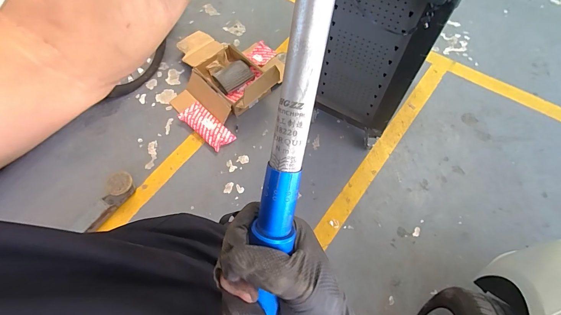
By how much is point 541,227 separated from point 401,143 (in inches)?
28.66

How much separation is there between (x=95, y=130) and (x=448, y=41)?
2.312 metres

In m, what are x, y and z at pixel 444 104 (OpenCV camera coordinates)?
(0.960, -0.313, 1.701)

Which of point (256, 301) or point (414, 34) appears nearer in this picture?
point (256, 301)

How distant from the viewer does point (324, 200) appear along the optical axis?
1.492 meters

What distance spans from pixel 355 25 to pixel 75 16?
1030 millimetres

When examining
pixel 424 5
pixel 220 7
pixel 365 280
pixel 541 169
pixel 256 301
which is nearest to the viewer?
pixel 256 301

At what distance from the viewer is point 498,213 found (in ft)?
4.611

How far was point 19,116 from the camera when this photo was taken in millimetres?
205

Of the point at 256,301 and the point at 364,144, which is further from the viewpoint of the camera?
the point at 364,144

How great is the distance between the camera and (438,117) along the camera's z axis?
166.3 centimetres

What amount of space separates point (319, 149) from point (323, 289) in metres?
1.416

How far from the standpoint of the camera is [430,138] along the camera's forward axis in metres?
1.611

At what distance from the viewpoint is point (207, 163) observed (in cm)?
162.0

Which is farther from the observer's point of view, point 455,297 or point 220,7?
point 220,7

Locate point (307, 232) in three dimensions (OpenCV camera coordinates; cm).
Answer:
(2.2, 6.2, 23.9)

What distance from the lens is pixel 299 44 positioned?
16.3cm

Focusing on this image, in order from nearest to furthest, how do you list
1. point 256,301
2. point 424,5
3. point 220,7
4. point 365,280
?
point 256,301
point 424,5
point 365,280
point 220,7

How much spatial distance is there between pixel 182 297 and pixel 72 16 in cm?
24.6

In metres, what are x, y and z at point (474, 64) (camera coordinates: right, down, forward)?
(1.207, -0.580, 1.806)

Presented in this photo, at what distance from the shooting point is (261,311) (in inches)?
8.59

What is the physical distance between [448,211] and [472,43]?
1171 millimetres

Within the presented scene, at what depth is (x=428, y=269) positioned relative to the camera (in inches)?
51.76
